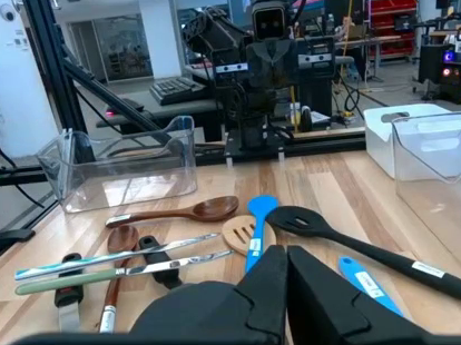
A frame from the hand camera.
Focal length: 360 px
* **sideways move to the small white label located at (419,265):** 15.6 centimeters right
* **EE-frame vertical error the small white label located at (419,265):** 13.4 centimeters down
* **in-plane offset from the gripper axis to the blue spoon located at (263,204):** 0.5 centimeters right / 14.0 centimeters down
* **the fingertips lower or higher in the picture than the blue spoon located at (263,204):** lower
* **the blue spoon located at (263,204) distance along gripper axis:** 40.2 centimeters
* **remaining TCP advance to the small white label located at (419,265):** 22.0 centimeters
